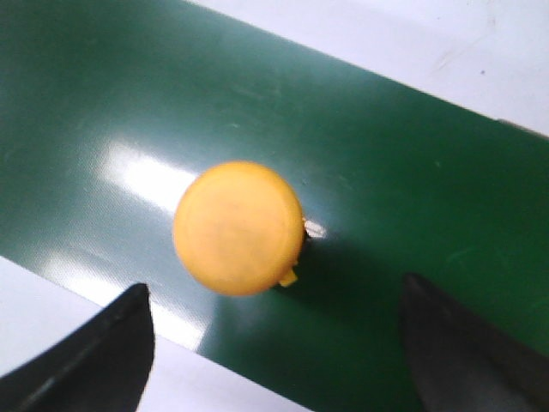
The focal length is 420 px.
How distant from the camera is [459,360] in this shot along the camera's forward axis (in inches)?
3.25

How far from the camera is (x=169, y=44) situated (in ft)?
0.68

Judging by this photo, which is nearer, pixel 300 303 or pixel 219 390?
pixel 300 303

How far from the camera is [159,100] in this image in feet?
0.67

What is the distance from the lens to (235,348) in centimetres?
18.6

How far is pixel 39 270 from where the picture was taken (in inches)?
7.73

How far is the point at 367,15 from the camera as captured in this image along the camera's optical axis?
0.28 meters

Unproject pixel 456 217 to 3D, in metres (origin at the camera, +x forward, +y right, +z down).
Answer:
(0.187, 0.081, 0.009)

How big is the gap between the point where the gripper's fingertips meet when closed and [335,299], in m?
0.07

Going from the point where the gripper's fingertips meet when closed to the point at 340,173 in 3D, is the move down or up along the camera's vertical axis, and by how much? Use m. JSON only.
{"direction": "up", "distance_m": 0.042}

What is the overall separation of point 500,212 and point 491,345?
0.13 metres

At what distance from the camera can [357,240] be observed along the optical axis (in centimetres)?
18.8

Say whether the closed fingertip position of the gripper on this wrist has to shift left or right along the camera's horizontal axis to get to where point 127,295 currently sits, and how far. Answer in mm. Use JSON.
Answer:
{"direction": "left", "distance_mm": 38}

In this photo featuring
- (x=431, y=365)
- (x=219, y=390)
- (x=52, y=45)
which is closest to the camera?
(x=431, y=365)

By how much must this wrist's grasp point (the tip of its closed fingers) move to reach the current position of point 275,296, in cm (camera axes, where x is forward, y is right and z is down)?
(7.1, -0.1, 1.3)

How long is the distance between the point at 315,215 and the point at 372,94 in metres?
0.06

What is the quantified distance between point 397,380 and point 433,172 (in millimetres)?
91

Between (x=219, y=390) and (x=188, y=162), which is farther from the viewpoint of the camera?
(x=219, y=390)

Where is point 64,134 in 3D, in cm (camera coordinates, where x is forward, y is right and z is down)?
(20.4, -9.9, -3.0)

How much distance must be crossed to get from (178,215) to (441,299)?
65mm

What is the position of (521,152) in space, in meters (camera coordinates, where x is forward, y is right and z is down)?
(0.189, 0.111, -0.019)

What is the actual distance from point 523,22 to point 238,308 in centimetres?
25.3

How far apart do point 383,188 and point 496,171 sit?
49 mm

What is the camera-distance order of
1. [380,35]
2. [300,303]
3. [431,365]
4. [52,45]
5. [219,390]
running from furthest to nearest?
1. [380,35]
2. [219,390]
3. [52,45]
4. [300,303]
5. [431,365]

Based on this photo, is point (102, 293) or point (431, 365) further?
point (102, 293)

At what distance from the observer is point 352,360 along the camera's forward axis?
0.595 ft

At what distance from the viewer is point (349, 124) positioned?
19.6cm
